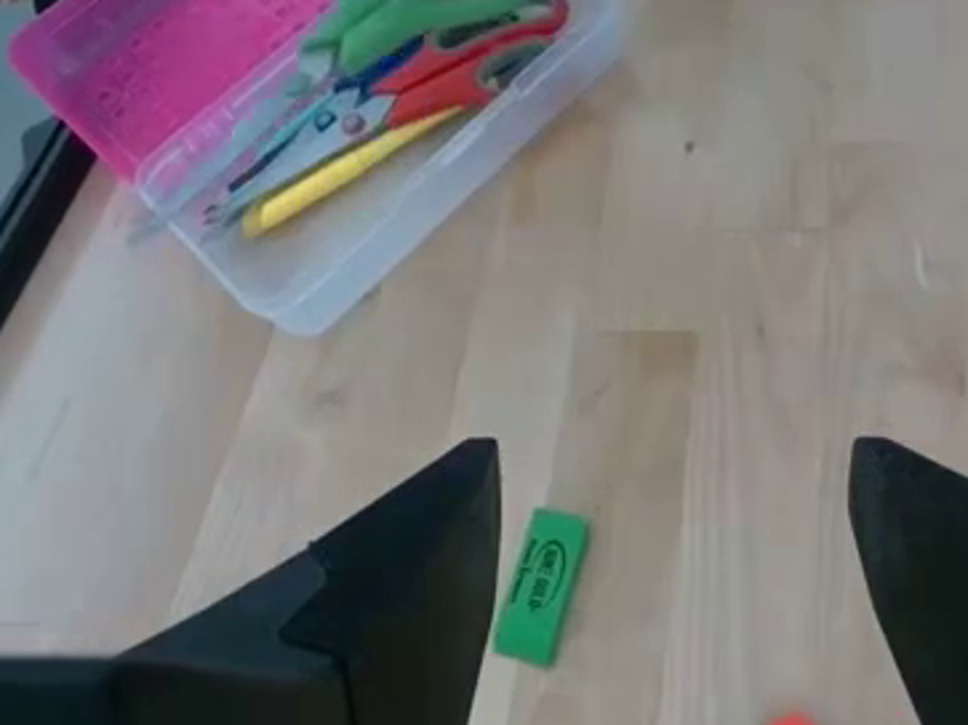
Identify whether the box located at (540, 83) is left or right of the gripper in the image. Looks like left.
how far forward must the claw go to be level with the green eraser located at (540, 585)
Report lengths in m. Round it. Roughly 0.14 meters ahead of the tips.
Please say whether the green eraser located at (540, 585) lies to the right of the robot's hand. no
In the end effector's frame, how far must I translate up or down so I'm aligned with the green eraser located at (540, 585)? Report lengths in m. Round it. Go 0.12 meters down.
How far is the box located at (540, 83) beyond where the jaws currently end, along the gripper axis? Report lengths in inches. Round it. About 11 inches.
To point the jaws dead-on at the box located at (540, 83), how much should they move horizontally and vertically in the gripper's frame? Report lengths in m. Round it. It's 0.04 meters left and 0.03 meters up.
